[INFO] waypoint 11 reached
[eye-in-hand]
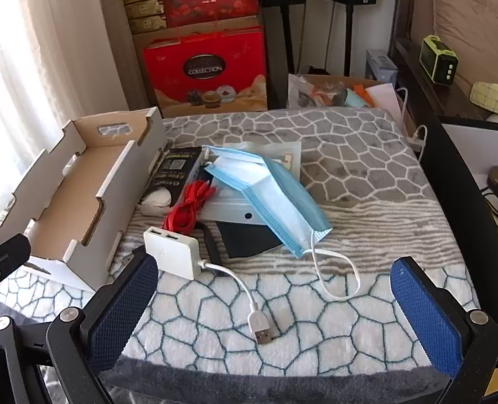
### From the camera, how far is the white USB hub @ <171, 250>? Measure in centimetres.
Its depth is about 24 centimetres.

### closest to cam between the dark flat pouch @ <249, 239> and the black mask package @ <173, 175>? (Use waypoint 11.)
Pretty sure it's the dark flat pouch.

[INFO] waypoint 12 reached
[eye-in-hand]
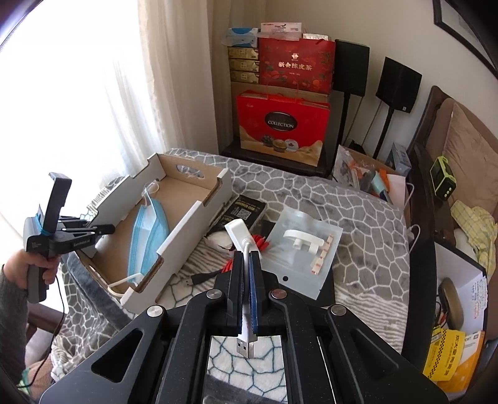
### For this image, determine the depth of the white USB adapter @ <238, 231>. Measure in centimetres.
Around 14 centimetres.

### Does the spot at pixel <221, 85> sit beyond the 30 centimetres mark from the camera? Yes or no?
Yes.

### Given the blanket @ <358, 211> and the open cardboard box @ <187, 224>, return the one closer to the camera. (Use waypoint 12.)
That would be the open cardboard box.

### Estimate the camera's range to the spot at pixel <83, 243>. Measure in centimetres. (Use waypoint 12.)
It's about 22 centimetres away.

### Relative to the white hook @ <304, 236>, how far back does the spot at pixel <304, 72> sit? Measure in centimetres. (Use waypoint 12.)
Just about 27 centimetres.

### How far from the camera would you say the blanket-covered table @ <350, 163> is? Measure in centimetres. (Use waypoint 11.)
Looks like 34 centimetres.

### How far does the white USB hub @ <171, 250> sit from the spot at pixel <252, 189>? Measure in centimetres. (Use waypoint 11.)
Roughly 10 centimetres.

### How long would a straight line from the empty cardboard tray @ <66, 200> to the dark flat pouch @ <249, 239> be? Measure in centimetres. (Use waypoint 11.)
Around 28 centimetres.

